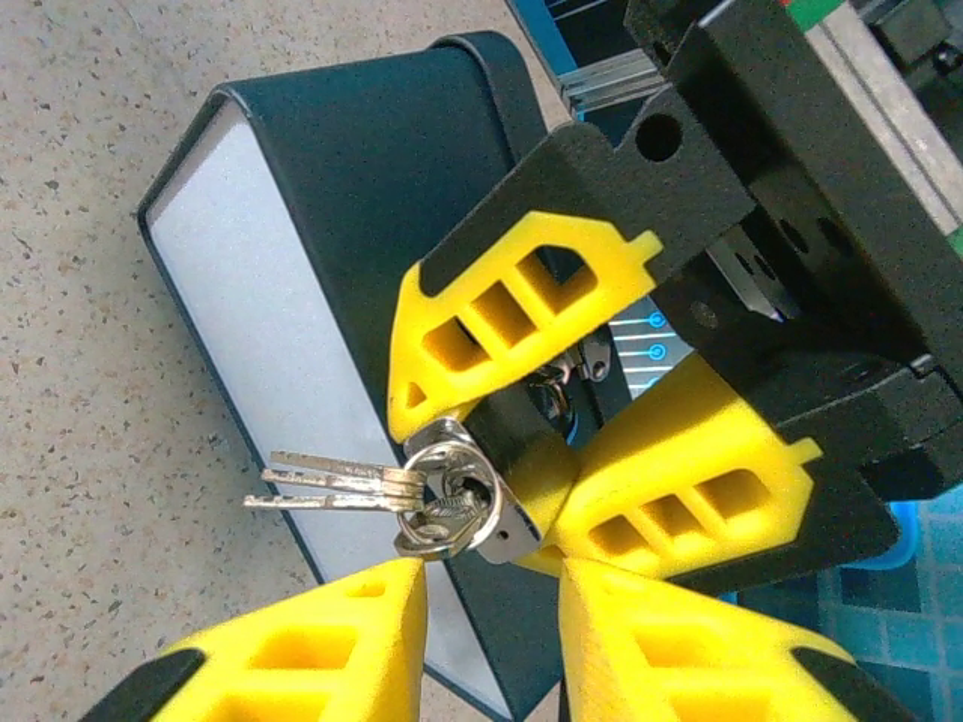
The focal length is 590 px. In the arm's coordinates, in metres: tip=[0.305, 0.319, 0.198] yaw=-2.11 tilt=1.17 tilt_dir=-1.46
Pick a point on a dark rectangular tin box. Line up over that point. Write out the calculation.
Dark rectangular tin box: pixel (376, 166)
Spot straight below the gripper: (443, 579)
Gap right in the picture: about 0.010 m (as if seen from straight overhead; perspective puts the point's pixel left of the landing spot)
Gap up in the picture: about 0.083 m
Picture right, in the arm's axes = (cos(yaw), sin(yaw)) = (cos(-2.11), sin(-2.11)) = (-0.513, -0.858)
Picture up, in the arm's axes = (-sin(yaw), cos(yaw)) = (0.858, -0.513)
Move = gap right * picture right + gap up * picture up = 0.010 * (-0.513, -0.858) + 0.083 * (0.858, -0.513) = (0.066, -0.051) m
New position = tip + move = (0.305, 0.319) + (0.066, -0.051) = (0.371, 0.268) m
Distance to move = sqrt(0.066^2 + (-0.051)^2) = 0.083 m
Lined up already (within 0.02 m)? 0.083 >= 0.02, so no
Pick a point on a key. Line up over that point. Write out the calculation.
Key: pixel (394, 485)
Spot straight below the gripper: (443, 579)
Gap right in the picture: about -0.001 m
Gap up in the picture: about 0.016 m
Picture right, in the arm's axes = (cos(yaw), sin(yaw)) = (cos(-2.11), sin(-2.11)) = (-0.513, -0.858)
Picture up, in the arm's axes = (-sin(yaw), cos(yaw)) = (0.858, -0.513)
Move = gap right * picture right + gap up * picture up = -0.001 * (-0.513, -0.858) + 0.016 * (0.858, -0.513) = (0.014, -0.007) m
New position = tip + move = (0.305, 0.319) + (0.014, -0.007) = (0.319, 0.312) m
Distance to move = sqrt(0.014^2 + (-0.007)^2) = 0.016 m
Lined up already (within 0.02 m)? 0.016 < 0.02, so yes
